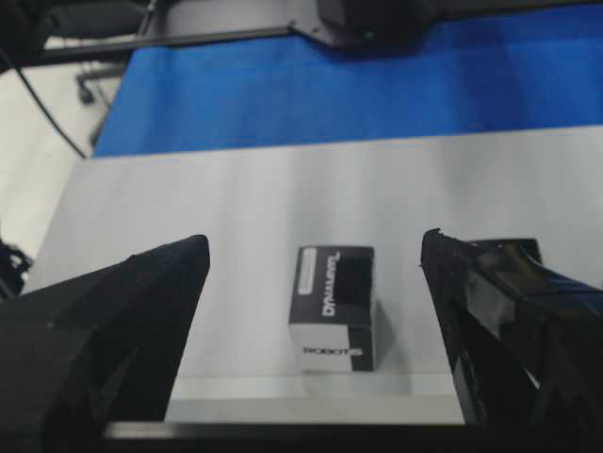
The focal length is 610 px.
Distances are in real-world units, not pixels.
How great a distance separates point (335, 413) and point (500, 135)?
0.274 metres

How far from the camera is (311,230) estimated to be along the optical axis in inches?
18.49

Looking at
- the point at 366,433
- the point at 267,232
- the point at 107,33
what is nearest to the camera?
the point at 366,433

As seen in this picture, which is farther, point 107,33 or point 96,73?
point 96,73

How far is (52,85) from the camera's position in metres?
2.120

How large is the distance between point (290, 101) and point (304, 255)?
36.3 cm

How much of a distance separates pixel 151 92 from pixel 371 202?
1.268 feet

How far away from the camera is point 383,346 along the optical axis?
393 mm

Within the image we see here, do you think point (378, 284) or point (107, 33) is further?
point (107, 33)

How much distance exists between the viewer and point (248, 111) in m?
0.700

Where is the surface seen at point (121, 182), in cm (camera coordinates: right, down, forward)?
(-15.5, -4.6, 53.5)

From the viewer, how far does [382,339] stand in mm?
396

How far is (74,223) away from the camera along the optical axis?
51.1 cm

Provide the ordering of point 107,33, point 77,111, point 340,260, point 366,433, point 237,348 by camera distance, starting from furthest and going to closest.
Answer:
point 77,111 → point 107,33 → point 237,348 → point 340,260 → point 366,433

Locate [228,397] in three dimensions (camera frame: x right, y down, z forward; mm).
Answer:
(-44, 101, 382)

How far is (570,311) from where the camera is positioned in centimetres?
9.1

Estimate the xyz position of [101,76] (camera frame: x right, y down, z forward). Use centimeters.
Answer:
(-65.2, -52.4, 202.7)

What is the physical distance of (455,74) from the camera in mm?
697

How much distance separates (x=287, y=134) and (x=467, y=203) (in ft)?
0.841

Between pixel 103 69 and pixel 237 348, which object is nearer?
pixel 237 348

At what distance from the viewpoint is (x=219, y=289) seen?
44.4cm

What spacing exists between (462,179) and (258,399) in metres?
0.236

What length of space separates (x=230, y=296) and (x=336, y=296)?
108 millimetres
